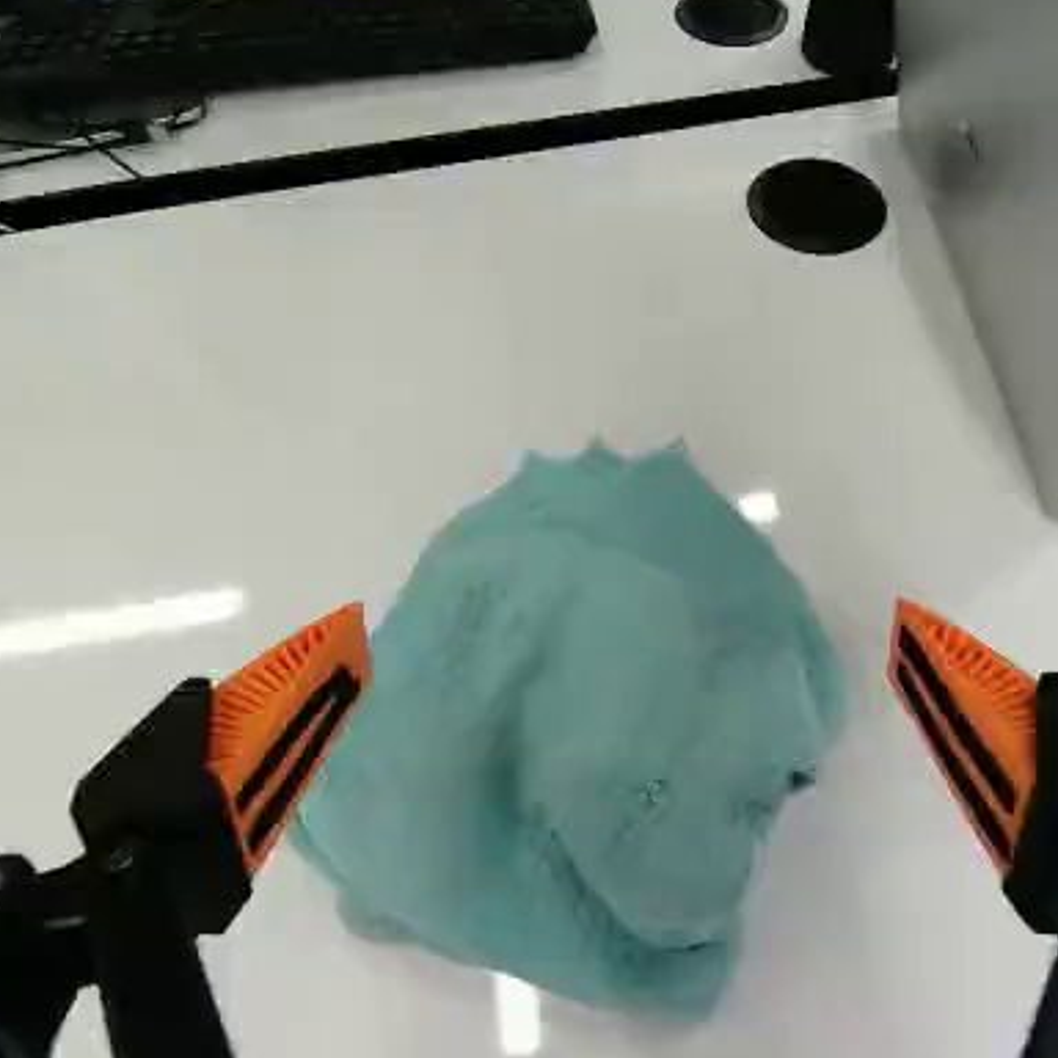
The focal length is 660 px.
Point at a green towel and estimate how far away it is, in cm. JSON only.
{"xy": [574, 750], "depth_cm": 23.1}
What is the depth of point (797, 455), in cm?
33.7
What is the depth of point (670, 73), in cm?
48.5
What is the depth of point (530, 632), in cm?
25.5
